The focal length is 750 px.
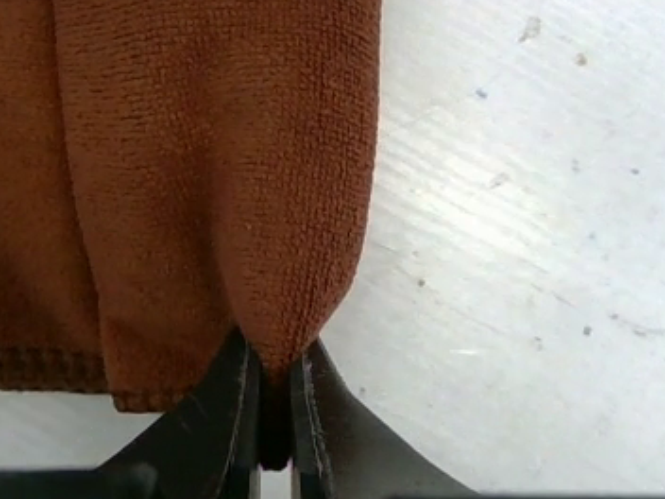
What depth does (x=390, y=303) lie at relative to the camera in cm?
18.6

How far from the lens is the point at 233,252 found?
5.37 inches

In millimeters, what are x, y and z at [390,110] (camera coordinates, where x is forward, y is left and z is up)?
(183, -14, 34)

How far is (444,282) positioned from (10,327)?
0.10 m

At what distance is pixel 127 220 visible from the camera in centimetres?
14.7

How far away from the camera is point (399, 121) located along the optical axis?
0.602 ft

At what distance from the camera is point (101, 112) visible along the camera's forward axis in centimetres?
14.5

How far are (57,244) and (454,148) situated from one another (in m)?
0.10

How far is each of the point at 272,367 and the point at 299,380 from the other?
0.02 m

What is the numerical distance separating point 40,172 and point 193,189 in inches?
1.49

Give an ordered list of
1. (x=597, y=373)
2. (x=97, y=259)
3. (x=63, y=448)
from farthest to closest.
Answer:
(x=597, y=373), (x=63, y=448), (x=97, y=259)

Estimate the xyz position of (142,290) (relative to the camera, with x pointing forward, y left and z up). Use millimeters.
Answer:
(151, 39, -8)

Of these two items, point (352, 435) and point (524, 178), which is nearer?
point (352, 435)

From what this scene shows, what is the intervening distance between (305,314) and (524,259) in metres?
0.08

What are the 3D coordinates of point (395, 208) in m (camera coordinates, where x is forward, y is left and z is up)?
(0.185, -0.015, 0.010)

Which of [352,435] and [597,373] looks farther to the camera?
[597,373]

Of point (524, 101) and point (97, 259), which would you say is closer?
point (97, 259)

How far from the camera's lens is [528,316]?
0.19 m

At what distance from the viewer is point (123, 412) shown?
166 mm

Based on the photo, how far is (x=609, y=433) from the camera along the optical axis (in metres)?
0.20

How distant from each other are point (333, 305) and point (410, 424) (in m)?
0.06

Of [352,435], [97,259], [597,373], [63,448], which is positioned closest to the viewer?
[352,435]

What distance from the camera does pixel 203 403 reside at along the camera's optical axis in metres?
0.10
